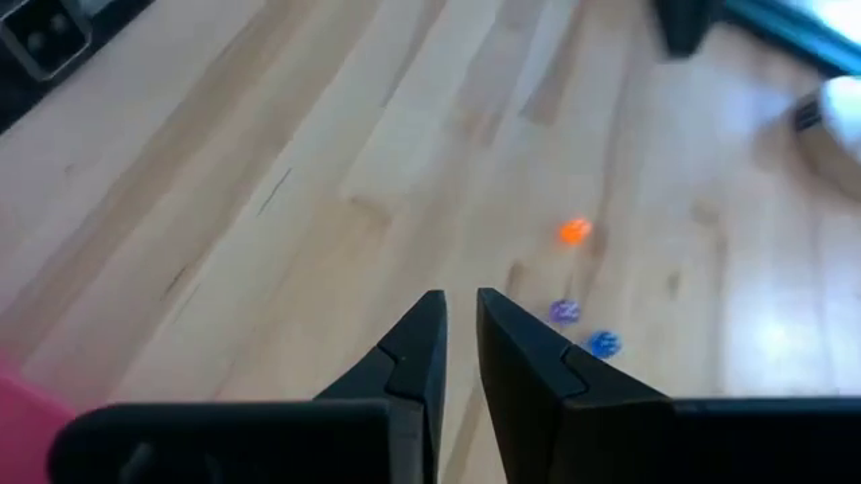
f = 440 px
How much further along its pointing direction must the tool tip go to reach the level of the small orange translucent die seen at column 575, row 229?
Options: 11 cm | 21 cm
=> 21 cm
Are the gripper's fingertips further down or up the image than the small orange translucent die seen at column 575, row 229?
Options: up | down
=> down
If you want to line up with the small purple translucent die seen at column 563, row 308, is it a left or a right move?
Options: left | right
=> right
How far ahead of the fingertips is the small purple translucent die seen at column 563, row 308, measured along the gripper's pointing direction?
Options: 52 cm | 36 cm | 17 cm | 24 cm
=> 17 cm
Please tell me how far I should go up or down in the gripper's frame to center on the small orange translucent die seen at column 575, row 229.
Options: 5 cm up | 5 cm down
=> 5 cm down
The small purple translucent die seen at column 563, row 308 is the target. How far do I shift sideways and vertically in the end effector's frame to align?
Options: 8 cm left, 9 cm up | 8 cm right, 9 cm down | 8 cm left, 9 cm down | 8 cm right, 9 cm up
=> 8 cm right, 9 cm down
